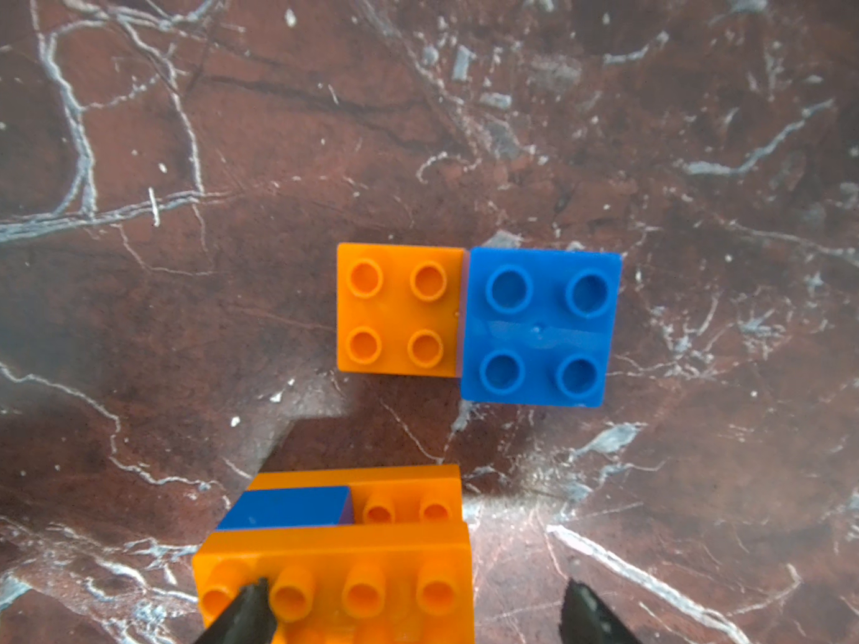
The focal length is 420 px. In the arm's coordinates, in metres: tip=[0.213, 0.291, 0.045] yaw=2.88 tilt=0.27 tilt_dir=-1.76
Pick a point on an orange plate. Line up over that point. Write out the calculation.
Orange plate: at (371, 588)
Spot straight below the gripper: (415, 604)
Gap right in the image: about -0.010 m
Gap up in the image: about 0.005 m
Image right, in the arm's axes = (cos(yaw), sin(yaw)) = (cos(2.88), sin(2.88)) = (-0.966, 0.259)
Image up, in the arm's axes = (-sin(yaw), cos(yaw)) = (-0.259, -0.966)
Move = gap right * image right + gap up * image up = -0.010 * (-0.966, 0.259) + 0.005 * (-0.259, -0.966) = (0.008, -0.007) m
Goal = tip + move = (0.213, 0.291) + (0.008, -0.007) = (0.221, 0.284) m
Distance to move = sqrt(0.008^2 + (-0.007)^2) = 0.011 m
Already lined up (within 0.02 m)? 0.011 < 0.02, so yes
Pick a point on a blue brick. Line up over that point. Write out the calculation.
Blue brick: at (541, 299)
Spot straight below the gripper: (415, 604)
Gap right in the image: about 0.026 m
Gap up in the image: about 0.064 m
Image right, in the arm's axes = (cos(yaw), sin(yaw)) = (cos(2.88), sin(2.88)) = (-0.966, 0.259)
Image up, in the arm's axes = (-sin(yaw), cos(yaw)) = (-0.259, -0.966)
Move = gap right * image right + gap up * image up = 0.026 * (-0.966, 0.259) + 0.064 * (-0.259, -0.966) = (-0.042, -0.055) m
Goal = tip + move = (0.213, 0.291) + (-0.042, -0.055) = (0.171, 0.236) m
Distance to move = sqrt((-0.042)^2 + (-0.055)^2) = 0.069 m
Already lined up (within 0.02 m)? 0.069 >= 0.02, so no
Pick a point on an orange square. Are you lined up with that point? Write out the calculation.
Orange square: at (396, 283)
Spot straight below the gripper: (415, 604)
Gap right in the image: about -0.006 m
Gap up in the image: about 0.067 m
Image right, in the arm's axes = (cos(yaw), sin(yaw)) = (cos(2.88), sin(2.88)) = (-0.966, 0.259)
Image up, in the arm's axes = (-sin(yaw), cos(yaw)) = (-0.259, -0.966)
Move = gap right * image right + gap up * image up = -0.006 * (-0.966, 0.259) + 0.067 * (-0.259, -0.966) = (-0.012, -0.066) m
Goal = tip + move = (0.213, 0.291) + (-0.012, -0.066) = (0.201, 0.225) m
Distance to move = sqrt((-0.012)^2 + (-0.066)^2) = 0.067 m
Lined up (within 0.02 m)? 0.067 >= 0.02, so no
